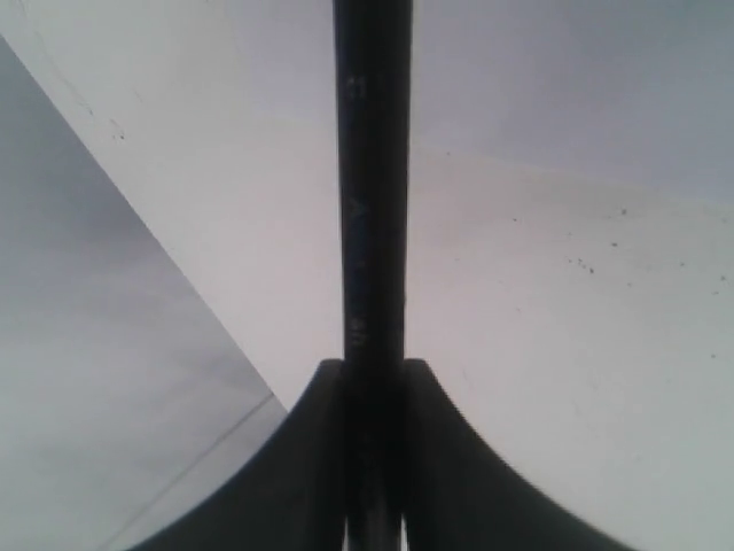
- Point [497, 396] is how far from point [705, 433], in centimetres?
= 6.3
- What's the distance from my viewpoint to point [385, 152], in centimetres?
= 8.5
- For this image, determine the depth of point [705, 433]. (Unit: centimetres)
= 14.8
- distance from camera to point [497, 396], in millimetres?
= 193
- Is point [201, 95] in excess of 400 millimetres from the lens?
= nope
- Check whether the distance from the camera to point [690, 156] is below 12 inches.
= yep
